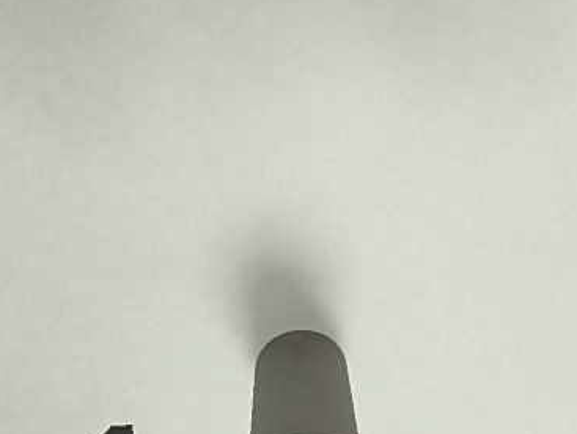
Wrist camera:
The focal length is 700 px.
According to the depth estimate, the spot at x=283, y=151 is 215 millimeters from the camera.
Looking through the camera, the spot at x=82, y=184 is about 218 millimeters away.
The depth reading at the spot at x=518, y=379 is 242 millimeters.
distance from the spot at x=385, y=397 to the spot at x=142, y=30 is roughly 145 millimeters
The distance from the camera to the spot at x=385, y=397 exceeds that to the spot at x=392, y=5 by 44 millimeters.
